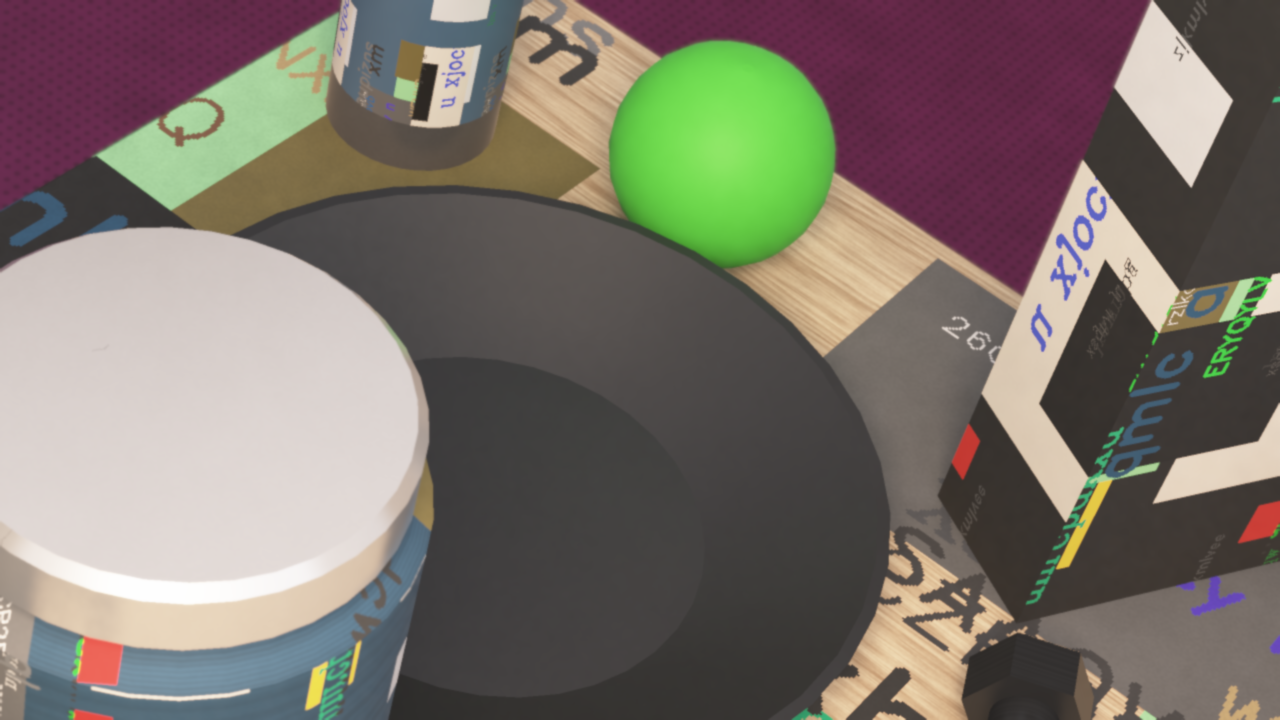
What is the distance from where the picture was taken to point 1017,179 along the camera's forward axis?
217.6cm

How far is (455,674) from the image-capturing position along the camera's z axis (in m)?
0.56

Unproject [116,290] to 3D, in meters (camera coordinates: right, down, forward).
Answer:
(-0.082, -0.011, 0.414)

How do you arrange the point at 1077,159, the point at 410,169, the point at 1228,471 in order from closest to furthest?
the point at 1228,471, the point at 410,169, the point at 1077,159

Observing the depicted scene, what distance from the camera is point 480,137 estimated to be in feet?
2.23

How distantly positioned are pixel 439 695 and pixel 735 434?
0.10 meters

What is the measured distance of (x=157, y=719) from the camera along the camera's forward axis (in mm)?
391

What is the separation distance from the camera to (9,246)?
24.74 inches

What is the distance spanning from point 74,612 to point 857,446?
0.26m

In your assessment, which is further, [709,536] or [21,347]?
[709,536]

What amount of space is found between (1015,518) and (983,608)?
0.02 metres

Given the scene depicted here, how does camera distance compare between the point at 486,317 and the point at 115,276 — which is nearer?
the point at 115,276

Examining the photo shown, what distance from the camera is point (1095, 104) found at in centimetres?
226.9

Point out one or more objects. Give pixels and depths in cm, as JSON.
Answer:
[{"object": "ball", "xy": [723, 152], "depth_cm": 63.3}]

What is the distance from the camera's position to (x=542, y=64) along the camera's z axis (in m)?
0.72

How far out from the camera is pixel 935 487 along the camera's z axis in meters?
0.64

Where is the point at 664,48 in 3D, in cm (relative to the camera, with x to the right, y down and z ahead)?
(2.0, -26.0, 220.1)

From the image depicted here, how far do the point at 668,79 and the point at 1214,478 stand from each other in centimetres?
16.2
